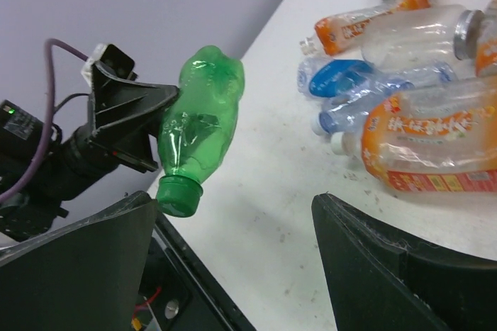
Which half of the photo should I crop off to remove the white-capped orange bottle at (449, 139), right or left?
right
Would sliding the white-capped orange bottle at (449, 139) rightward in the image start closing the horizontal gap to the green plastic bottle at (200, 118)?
no
